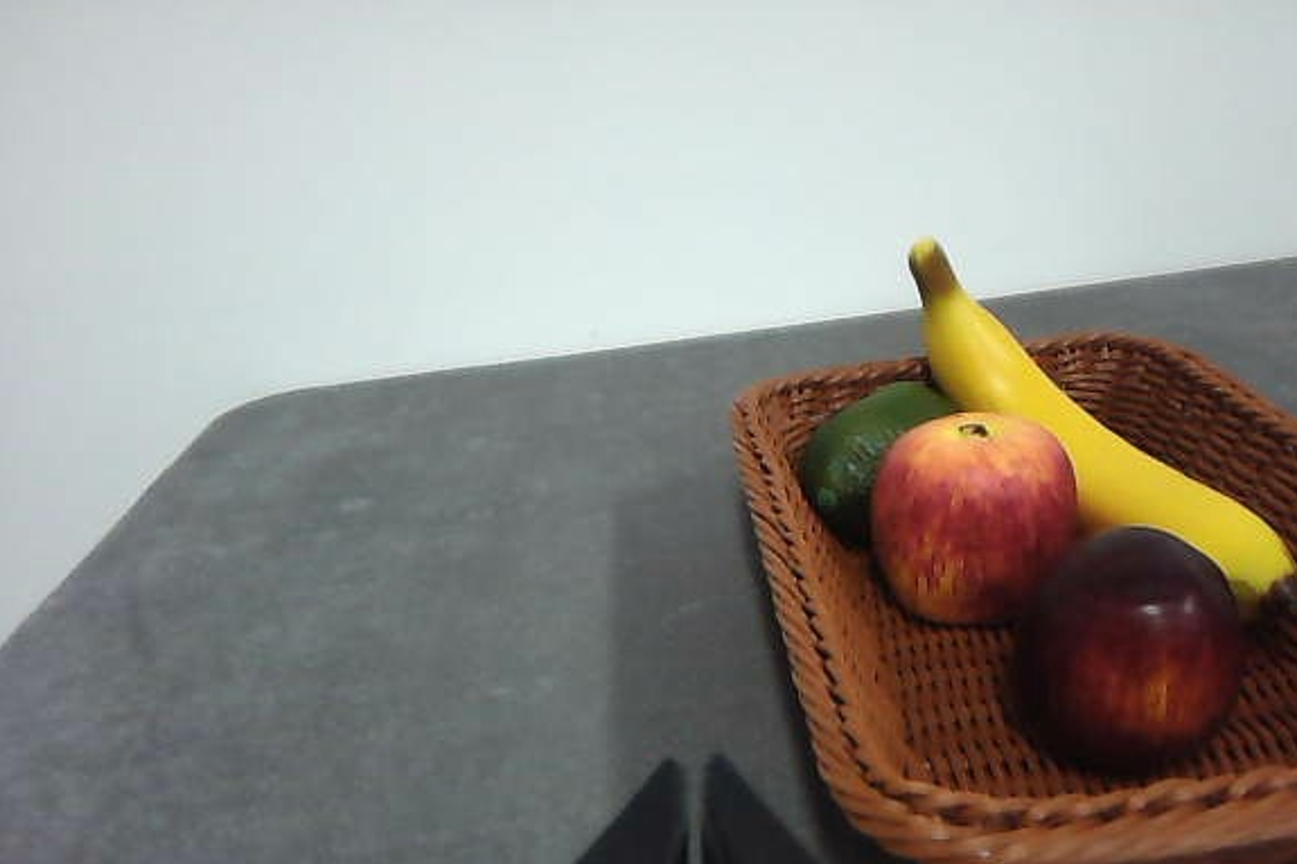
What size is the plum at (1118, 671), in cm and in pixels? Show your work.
Physical span: about 6.7 cm
Edges: (1060, 750), (1204, 558)
Apparent span = sqrt((1204 - 1060)^2 + (750 - 558)^2) = 240 px
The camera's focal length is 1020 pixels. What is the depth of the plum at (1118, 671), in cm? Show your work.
Depth = focal length * physical span / apparent span = 1020 * 6.7 / 240 = 28.5 cm
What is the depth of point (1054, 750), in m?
0.305
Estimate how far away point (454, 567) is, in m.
0.470
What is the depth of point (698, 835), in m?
0.302
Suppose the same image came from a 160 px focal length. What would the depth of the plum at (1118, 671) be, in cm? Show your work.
Depth = focal length * physical span / apparent span = 160 * 6.7 / 240 = 4.5 cm
